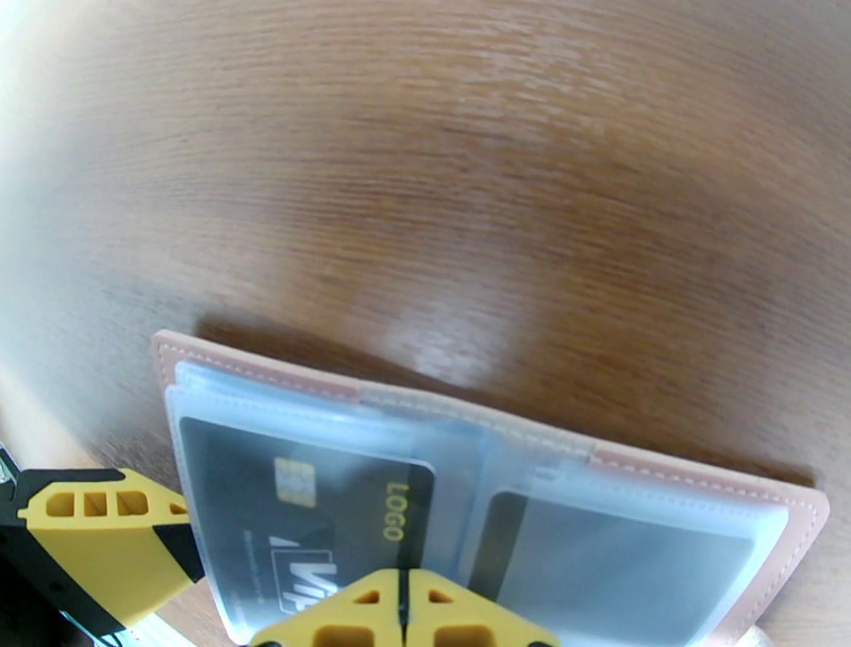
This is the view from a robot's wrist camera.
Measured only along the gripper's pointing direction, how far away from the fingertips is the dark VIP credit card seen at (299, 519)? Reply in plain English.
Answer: The approach depth from the fingertips to the dark VIP credit card seen at (299, 519) is about 0.007 metres.
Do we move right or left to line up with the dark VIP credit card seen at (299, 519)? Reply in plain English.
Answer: For alignment with the dark VIP credit card seen at (299, 519), the direction of travel is left.
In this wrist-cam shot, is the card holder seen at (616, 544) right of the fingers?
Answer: Yes
